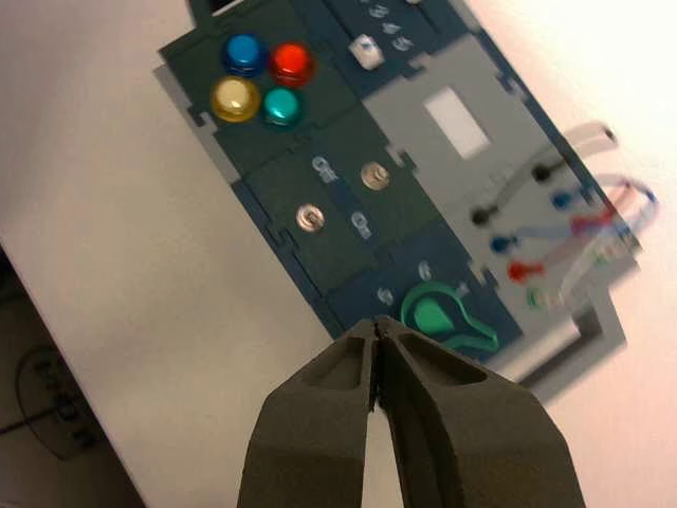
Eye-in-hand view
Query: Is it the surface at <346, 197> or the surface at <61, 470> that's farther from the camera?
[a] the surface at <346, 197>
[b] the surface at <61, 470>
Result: b
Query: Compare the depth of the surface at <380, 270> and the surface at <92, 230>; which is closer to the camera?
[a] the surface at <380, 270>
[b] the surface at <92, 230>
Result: a
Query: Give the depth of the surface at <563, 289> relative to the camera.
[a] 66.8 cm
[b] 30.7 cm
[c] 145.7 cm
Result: b
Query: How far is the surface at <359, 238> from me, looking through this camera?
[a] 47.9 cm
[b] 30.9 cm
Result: b
